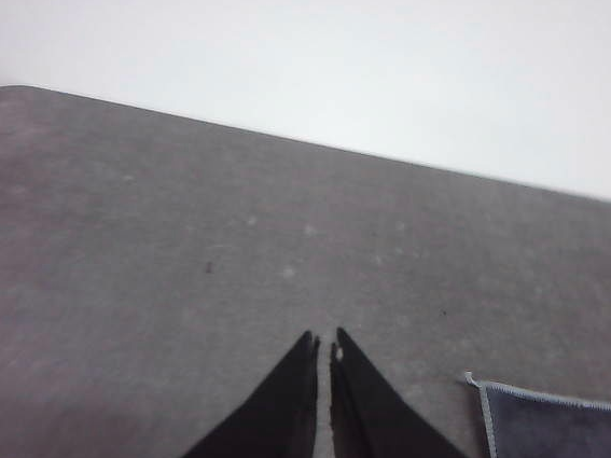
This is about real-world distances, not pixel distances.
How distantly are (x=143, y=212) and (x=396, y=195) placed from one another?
315mm

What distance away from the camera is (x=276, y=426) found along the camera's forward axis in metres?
0.081

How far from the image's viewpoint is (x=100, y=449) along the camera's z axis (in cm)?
33.4

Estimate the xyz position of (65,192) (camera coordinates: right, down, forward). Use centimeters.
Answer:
(-25.2, -3.9, 52.7)

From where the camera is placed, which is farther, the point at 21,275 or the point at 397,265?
the point at 397,265

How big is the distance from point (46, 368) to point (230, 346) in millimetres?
135

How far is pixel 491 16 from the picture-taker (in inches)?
23.13

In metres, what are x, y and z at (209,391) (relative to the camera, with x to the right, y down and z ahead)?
(-0.073, 0.125, 0.380)

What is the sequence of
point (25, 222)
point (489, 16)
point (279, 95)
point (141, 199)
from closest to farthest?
point (25, 222) → point (141, 199) → point (489, 16) → point (279, 95)

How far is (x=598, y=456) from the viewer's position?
395mm

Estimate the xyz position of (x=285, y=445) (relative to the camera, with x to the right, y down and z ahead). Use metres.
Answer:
(-0.003, 0.033, 0.076)

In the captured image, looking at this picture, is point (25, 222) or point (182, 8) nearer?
point (25, 222)

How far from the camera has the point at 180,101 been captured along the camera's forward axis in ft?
2.238

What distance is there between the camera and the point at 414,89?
0.650 metres

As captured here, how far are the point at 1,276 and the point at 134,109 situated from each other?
33.3cm

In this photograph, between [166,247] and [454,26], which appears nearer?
[166,247]

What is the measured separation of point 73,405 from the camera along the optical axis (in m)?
0.353

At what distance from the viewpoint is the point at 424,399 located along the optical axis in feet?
1.342

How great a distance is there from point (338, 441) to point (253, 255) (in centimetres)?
40.6

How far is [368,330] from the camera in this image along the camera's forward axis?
0.456 meters

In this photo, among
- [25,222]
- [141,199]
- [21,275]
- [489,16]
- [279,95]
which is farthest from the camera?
[279,95]

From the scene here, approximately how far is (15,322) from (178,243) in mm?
155

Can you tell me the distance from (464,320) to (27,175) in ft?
1.587
